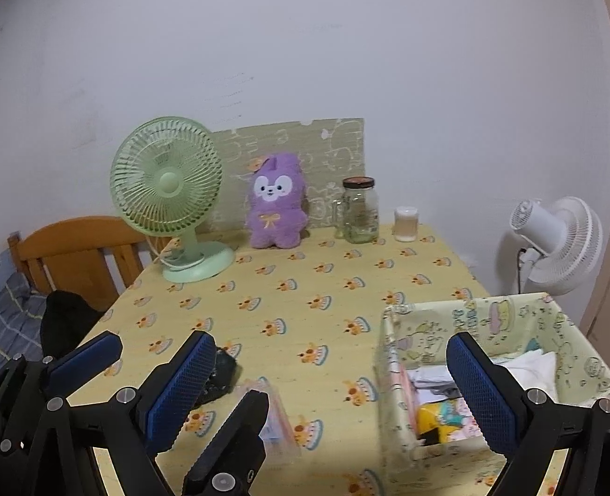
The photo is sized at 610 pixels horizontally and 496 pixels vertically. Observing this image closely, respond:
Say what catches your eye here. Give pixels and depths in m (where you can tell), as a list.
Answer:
- fabric bin (581, 352)
- small cup (406, 224): 0.613 m
- jar (359, 211): 0.615 m
- plush (278, 202): 0.628 m
- desk (314, 292): 0.479 m
- green fan (169, 193): 0.442 m

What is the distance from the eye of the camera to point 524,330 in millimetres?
245

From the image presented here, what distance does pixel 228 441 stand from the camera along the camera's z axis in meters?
0.075

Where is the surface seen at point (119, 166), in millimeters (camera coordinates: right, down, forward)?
(-316, -136, 402)

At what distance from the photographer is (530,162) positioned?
24.95 inches

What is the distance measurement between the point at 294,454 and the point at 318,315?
22.2cm

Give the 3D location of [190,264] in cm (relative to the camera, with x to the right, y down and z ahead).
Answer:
(-24.1, 3.3, 57.3)

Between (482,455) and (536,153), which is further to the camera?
(536,153)

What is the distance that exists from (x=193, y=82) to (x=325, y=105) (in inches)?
13.54

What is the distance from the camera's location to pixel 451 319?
25.0 cm

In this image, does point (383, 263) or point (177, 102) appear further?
point (177, 102)

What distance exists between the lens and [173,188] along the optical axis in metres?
0.442

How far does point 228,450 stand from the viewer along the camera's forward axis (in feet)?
0.236

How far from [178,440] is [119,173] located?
412 mm

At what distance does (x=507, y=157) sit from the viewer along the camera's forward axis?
2.095 feet

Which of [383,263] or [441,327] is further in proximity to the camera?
[383,263]

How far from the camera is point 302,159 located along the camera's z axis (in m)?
0.688

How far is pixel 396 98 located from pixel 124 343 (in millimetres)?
762
